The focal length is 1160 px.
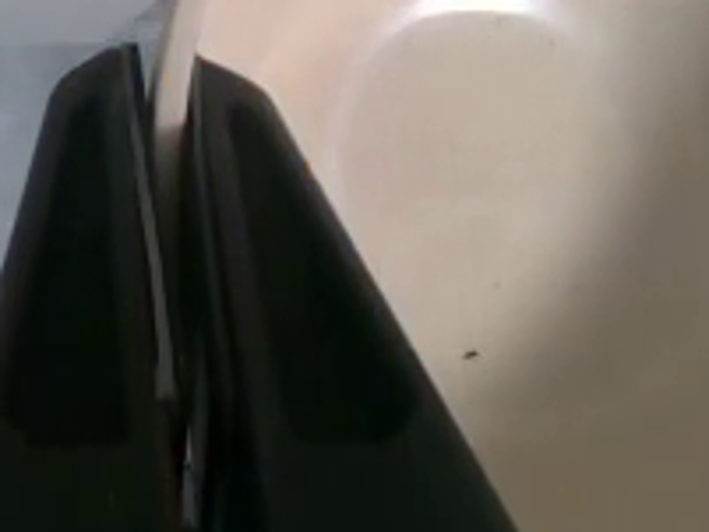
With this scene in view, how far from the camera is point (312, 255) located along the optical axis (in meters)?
0.090

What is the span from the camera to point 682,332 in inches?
6.98

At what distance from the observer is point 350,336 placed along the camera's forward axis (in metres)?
0.085

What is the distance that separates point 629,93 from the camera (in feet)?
0.572

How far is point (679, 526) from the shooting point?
168mm

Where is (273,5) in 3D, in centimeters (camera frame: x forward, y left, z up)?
(14.1, 1.0, 3.2)

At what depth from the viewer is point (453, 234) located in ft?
0.555

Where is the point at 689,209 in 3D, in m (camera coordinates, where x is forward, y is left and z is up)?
(0.177, -0.045, 0.009)

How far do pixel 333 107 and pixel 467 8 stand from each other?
2.4cm

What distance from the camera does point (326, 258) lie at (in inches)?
3.54

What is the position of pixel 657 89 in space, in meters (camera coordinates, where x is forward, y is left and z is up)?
(0.175, -0.041, 0.025)

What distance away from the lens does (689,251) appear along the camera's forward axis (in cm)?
17.8

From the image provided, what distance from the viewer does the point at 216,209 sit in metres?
0.093
